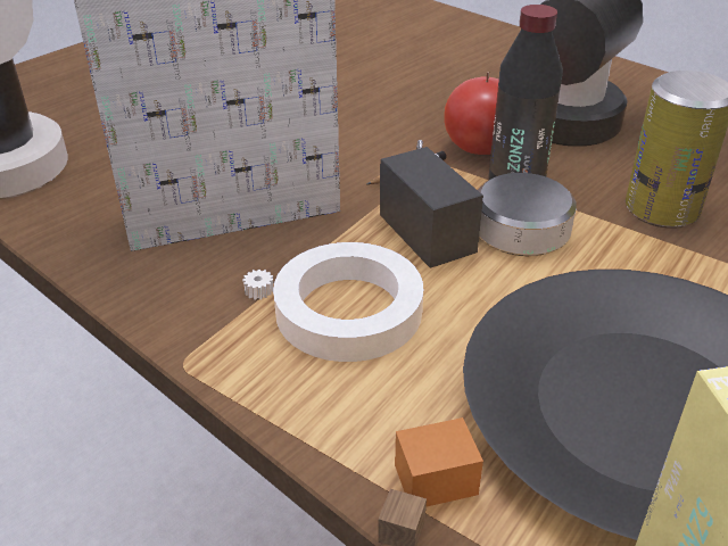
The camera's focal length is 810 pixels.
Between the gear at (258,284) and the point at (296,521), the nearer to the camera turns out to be the gear at (258,284).
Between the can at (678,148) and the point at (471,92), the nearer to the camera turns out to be the can at (678,148).
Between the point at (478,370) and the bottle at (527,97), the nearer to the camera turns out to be the point at (478,370).
